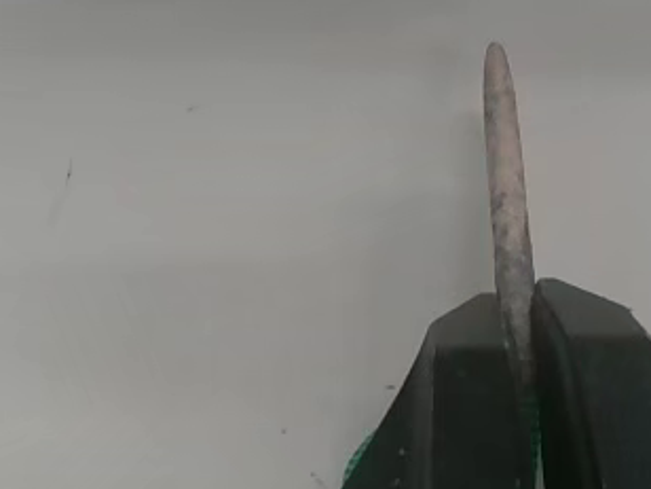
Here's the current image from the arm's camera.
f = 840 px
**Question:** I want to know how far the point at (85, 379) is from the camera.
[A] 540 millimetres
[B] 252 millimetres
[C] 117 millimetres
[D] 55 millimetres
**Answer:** [C]

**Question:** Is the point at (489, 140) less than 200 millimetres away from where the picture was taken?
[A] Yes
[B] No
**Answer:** [A]

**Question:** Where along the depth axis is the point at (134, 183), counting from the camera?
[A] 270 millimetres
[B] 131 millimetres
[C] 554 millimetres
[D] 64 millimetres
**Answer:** [B]

